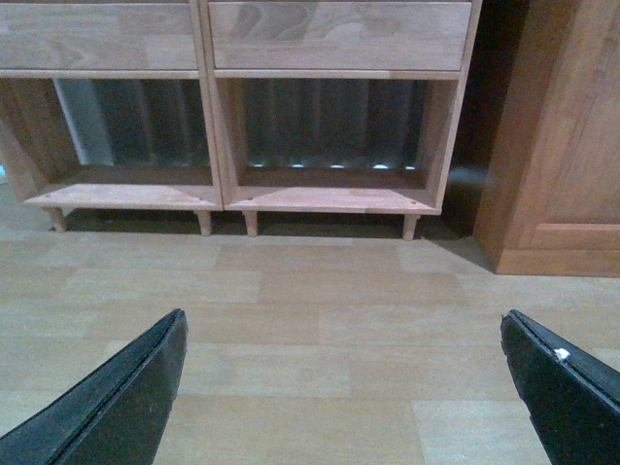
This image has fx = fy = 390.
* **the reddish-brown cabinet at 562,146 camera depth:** 84 cm
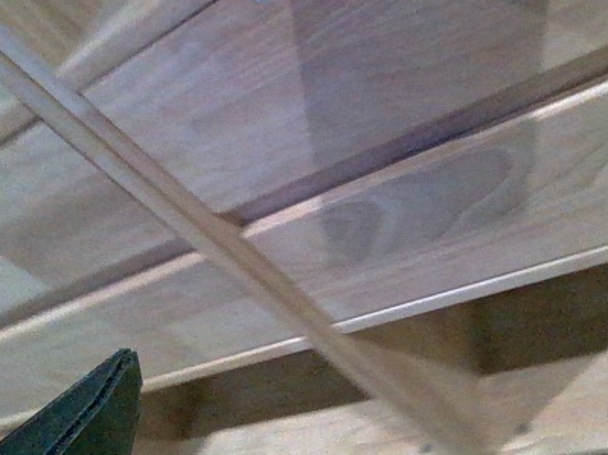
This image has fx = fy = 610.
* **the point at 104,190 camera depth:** 46 cm
